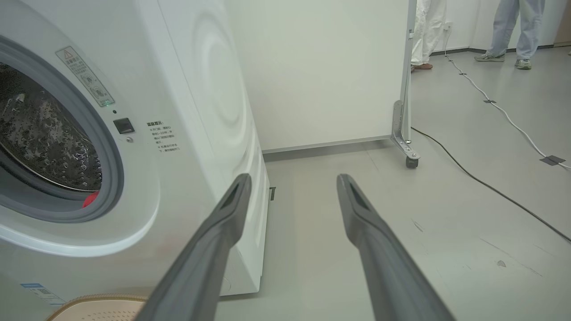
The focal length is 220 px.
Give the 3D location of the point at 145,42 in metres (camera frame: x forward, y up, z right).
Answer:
(0.248, 0.155, -0.161)

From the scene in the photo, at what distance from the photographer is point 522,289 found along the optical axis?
0.459 meters

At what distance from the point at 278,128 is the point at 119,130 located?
690mm

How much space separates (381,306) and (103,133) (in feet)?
1.340

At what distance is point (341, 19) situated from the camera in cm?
74.5

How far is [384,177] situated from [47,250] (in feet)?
3.342

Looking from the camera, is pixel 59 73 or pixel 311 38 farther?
pixel 311 38

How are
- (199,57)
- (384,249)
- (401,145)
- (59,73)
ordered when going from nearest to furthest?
(384,249) < (59,73) < (199,57) < (401,145)

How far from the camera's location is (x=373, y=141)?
114.7 centimetres

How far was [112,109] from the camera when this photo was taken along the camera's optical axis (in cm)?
30.4

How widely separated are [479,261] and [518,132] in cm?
86.2

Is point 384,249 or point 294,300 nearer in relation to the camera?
point 384,249

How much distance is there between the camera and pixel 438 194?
756mm

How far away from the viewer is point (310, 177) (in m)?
0.983

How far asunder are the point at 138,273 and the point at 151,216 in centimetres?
19.6

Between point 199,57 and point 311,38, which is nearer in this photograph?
point 199,57

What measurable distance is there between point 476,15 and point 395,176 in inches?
136.37

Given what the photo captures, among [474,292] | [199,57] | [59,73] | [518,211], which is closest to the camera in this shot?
[59,73]

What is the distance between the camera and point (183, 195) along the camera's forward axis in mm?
365

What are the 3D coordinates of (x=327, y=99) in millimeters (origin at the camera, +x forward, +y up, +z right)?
(894, 315, 173)

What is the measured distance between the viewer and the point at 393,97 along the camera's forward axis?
2.912ft

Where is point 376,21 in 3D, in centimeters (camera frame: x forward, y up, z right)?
(74.6, 53.8, 31.5)

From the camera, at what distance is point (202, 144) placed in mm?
342
